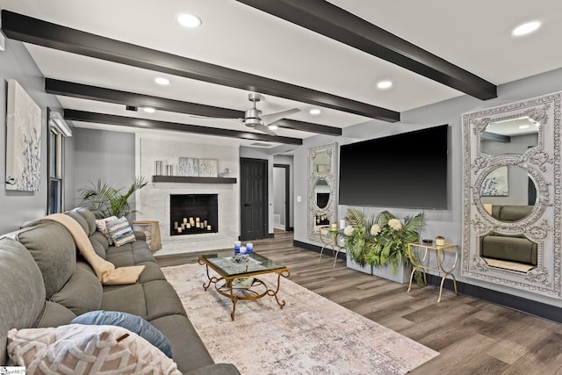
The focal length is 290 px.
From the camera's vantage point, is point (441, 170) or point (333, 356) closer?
point (333, 356)

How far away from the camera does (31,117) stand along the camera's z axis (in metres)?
2.51

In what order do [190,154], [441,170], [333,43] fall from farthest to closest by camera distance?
[190,154], [441,170], [333,43]

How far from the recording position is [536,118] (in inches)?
116

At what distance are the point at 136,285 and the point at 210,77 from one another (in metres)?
1.95

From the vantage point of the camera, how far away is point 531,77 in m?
3.00

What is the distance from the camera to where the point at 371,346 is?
7.66 feet

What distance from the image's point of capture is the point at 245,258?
3391mm

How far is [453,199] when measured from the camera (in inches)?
144

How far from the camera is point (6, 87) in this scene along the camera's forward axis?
205 centimetres

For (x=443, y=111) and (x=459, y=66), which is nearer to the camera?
(x=459, y=66)

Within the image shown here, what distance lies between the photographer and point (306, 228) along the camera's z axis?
246 inches

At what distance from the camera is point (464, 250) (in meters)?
3.52

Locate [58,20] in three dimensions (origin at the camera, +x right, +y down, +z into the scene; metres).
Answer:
(-1.57, -1.18, 2.04)

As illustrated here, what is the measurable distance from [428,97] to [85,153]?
580cm

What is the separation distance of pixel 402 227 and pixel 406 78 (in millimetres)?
2056

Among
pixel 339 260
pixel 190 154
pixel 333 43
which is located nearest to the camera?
pixel 333 43

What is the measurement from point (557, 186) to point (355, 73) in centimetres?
225

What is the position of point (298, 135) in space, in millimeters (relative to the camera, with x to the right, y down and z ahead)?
(358, -1084, 6039)

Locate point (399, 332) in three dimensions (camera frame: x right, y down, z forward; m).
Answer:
(1.05, 1.29, 2.57)

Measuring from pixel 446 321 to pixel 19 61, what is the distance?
14.5 feet

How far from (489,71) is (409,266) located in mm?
2557

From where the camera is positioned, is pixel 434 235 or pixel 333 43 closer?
pixel 333 43
